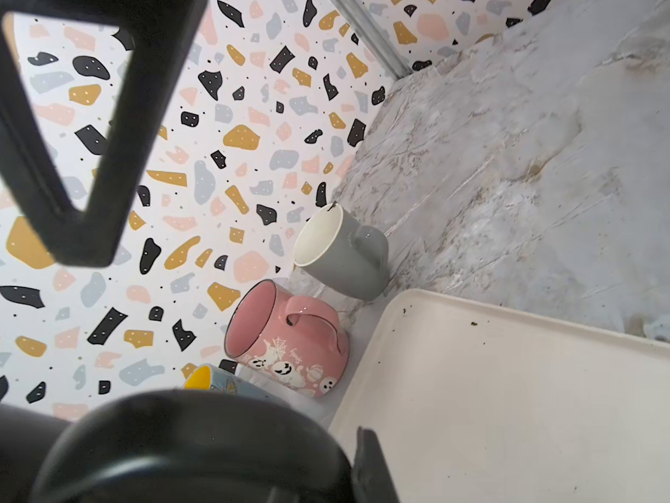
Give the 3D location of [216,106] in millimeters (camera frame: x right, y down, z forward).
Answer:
(-195, -223, 605)

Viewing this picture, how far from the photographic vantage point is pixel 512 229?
35.3 cm

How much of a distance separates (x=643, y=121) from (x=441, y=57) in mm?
493

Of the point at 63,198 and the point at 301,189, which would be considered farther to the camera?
the point at 301,189

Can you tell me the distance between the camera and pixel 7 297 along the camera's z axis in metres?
0.47

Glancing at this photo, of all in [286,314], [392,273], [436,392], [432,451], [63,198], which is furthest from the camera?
[392,273]

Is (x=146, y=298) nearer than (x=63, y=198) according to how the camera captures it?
No

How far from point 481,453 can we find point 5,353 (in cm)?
56.5

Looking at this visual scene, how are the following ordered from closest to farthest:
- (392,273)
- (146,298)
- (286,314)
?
(286,314)
(392,273)
(146,298)

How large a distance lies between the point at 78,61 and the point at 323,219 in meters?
0.40

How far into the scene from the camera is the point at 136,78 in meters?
0.09

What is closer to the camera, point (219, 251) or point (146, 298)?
point (146, 298)

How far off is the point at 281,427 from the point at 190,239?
56.8cm

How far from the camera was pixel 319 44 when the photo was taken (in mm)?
700

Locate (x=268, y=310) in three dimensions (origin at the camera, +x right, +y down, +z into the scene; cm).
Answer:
(-7.7, 6.4, 43.0)

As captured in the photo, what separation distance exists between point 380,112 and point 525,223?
455mm

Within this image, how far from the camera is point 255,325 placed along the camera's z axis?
0.43 metres

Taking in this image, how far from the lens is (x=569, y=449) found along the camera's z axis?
0.23m

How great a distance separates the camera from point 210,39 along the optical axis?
595 millimetres

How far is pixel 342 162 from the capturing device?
738 mm

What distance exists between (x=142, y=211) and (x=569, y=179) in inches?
21.58

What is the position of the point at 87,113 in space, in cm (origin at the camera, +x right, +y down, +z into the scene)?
(-34.4, -17.9, 51.3)

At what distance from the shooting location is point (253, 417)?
70 mm
